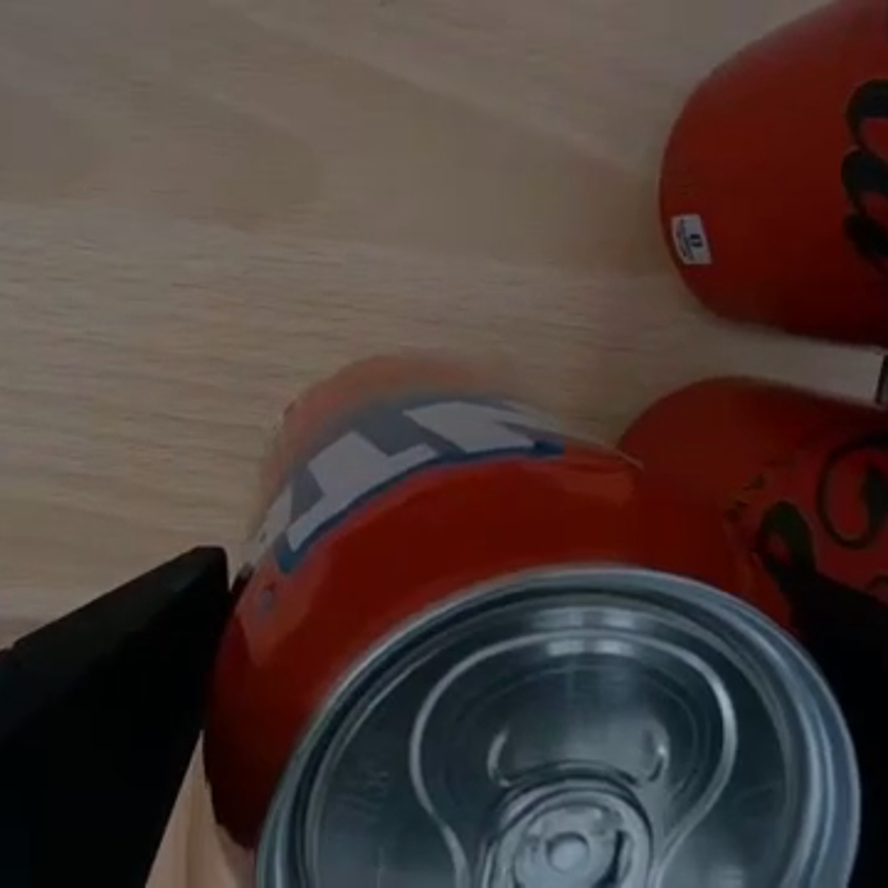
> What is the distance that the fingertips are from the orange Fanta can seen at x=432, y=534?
1.5 inches
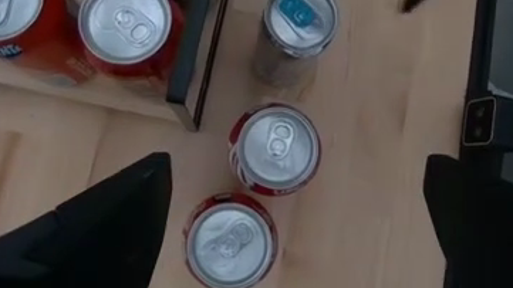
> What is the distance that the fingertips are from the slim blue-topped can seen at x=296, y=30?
8.6 inches
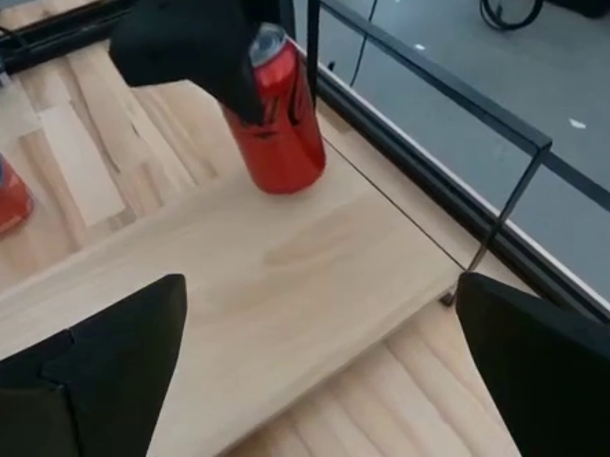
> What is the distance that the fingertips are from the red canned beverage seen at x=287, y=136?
8.9 inches
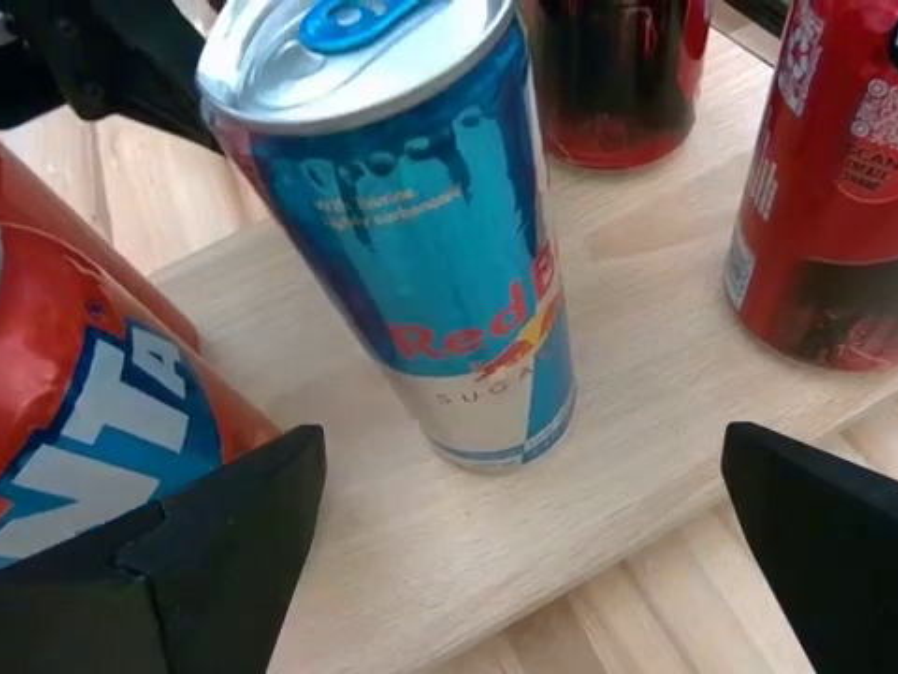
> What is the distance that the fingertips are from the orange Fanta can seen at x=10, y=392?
3.3 inches
